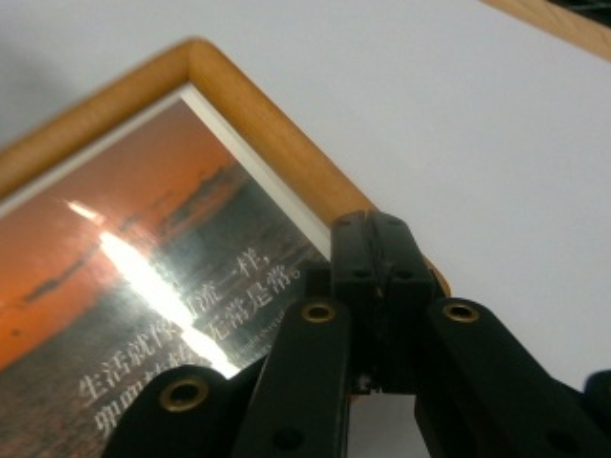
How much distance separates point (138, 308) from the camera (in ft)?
0.36

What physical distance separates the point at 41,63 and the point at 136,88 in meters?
0.15

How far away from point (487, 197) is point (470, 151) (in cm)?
3.1

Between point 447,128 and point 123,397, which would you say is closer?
point 123,397

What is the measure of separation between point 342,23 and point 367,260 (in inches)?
9.50

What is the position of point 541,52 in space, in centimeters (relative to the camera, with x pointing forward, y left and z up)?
(26.8, -15.7, 11.8)

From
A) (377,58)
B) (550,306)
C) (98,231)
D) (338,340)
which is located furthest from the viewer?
(377,58)

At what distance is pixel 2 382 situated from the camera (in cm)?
10.9

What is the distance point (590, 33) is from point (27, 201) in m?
0.39

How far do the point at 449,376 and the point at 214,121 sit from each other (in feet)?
0.34

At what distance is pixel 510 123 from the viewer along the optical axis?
225 mm

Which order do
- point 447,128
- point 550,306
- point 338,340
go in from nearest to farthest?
point 338,340 < point 550,306 < point 447,128

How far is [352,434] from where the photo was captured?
13.5 centimetres

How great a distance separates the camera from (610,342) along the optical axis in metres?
0.15

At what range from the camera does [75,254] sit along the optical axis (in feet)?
0.39

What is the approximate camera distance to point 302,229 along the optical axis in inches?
3.80

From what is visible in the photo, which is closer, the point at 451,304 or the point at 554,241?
the point at 451,304

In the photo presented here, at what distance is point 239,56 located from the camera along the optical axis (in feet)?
0.82

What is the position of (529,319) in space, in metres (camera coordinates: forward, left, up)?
(0.159, -0.088, -0.036)

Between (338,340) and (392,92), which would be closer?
(338,340)

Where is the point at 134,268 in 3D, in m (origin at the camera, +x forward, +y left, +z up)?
(0.115, 0.046, -0.011)

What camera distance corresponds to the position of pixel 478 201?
192mm

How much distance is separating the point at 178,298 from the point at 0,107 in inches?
7.14
